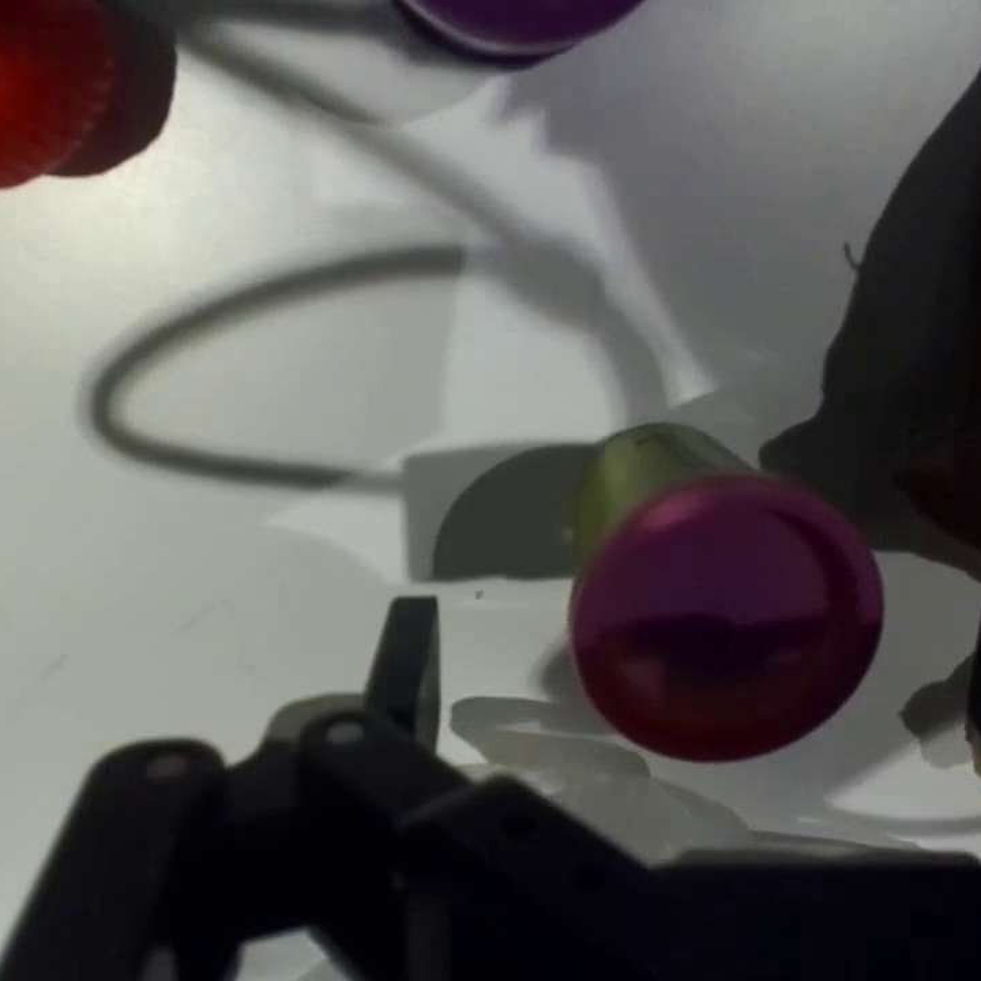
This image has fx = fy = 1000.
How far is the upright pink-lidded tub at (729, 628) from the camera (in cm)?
16.9
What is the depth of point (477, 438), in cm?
20.5
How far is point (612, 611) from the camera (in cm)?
16.4
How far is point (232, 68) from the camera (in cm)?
17.7
